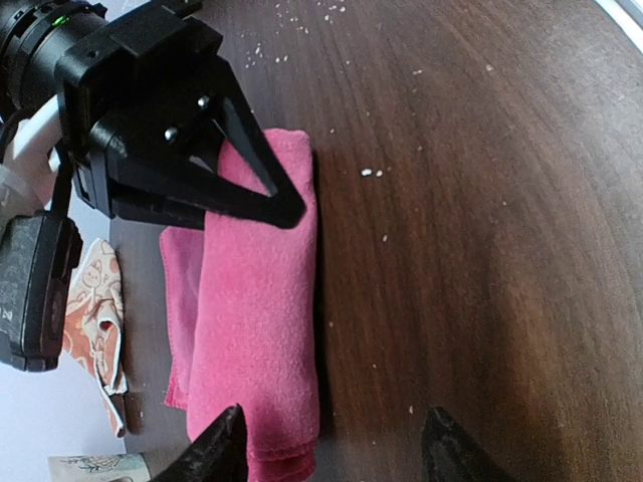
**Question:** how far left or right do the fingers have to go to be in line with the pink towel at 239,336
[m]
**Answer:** left 0.04 m

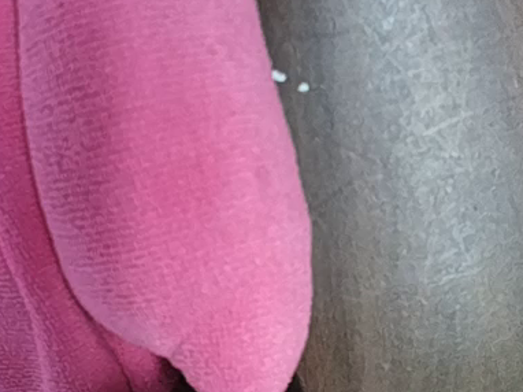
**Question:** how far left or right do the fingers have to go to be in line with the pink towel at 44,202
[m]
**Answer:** left 0.03 m

